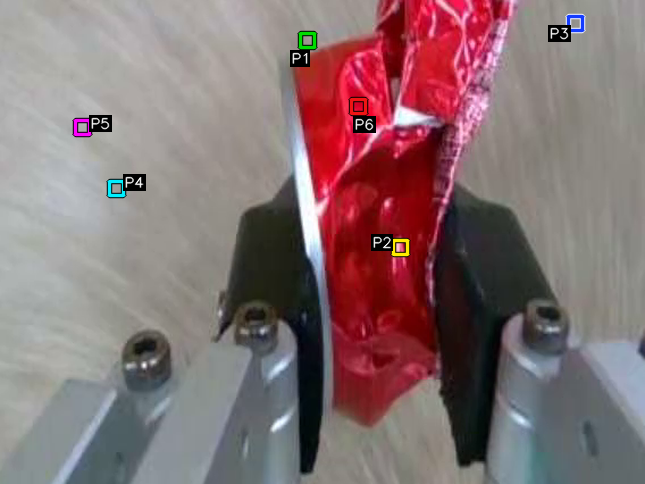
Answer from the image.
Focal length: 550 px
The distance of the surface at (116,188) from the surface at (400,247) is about 0.139 m.
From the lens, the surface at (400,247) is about 0.110 m away.
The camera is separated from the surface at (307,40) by 0.218 m.
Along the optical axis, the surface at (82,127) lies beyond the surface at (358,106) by 0.113 m.
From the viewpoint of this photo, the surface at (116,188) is 0.210 m away.
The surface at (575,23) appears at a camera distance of 0.212 m.
